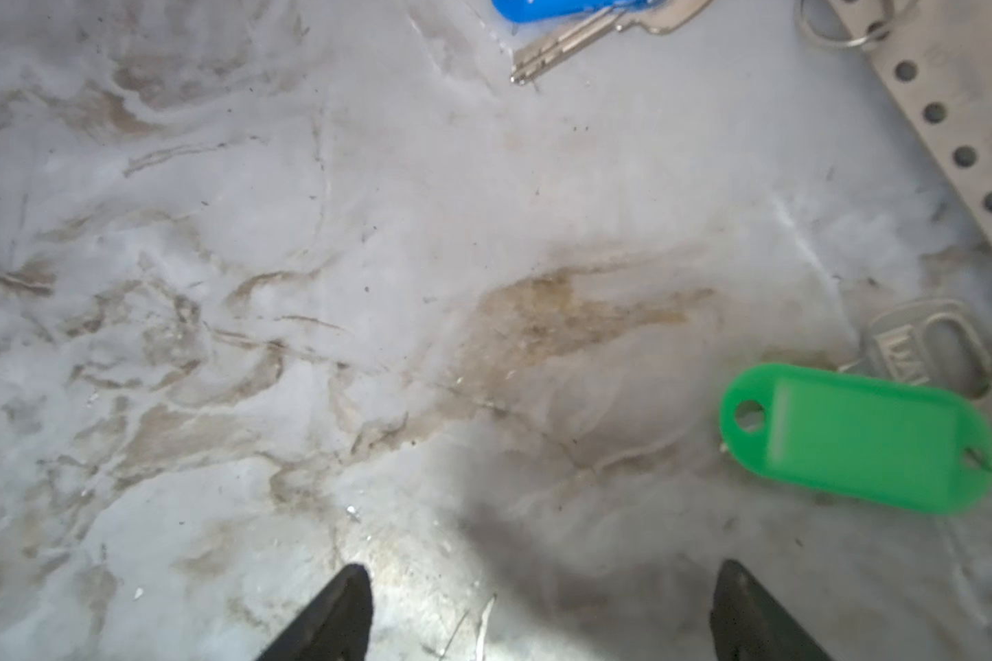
After turning this image 90 degrees to the right, is the green-tagged key at column 920, row 343 in the top or bottom half? -> bottom
If a caption for this image read 'the blue-tagged key at column 606, row 29 is on the left, the green tag at column 857, row 436 is on the right', would the caption contain an error? -> no
Slicing the image top to bottom at a point between the green tag at column 857, row 436 and the blue-tagged key at column 606, row 29, would the green tag at column 857, row 436 be in the left or right half? -> right
